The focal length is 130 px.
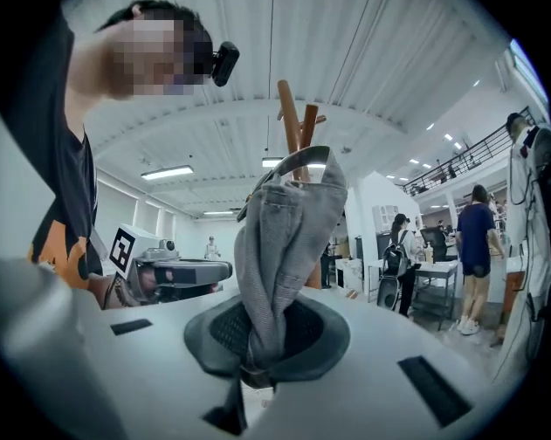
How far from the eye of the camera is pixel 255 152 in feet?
7.960

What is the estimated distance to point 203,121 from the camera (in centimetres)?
154.7

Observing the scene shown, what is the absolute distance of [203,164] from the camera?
2.605 metres

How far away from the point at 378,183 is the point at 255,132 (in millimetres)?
3419

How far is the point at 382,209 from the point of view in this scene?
3.177 metres

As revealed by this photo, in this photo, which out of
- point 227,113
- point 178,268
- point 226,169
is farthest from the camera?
point 226,169

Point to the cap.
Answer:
(288, 248)

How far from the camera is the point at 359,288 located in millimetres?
2581

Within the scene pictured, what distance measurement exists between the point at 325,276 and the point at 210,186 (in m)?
3.955

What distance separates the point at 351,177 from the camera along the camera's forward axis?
312.8 cm

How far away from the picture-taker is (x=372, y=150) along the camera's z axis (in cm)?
216.8

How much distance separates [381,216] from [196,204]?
5.800 meters

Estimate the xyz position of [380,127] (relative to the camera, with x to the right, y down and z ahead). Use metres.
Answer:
(1.651, -1.423, 1.481)

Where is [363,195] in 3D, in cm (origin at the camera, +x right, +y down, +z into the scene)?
(216.2, -59.8, 286.1)

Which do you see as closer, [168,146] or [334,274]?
[168,146]

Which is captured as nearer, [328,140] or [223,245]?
[328,140]

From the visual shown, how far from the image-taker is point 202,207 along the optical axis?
162.96 inches

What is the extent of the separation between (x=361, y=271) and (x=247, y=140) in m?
3.678
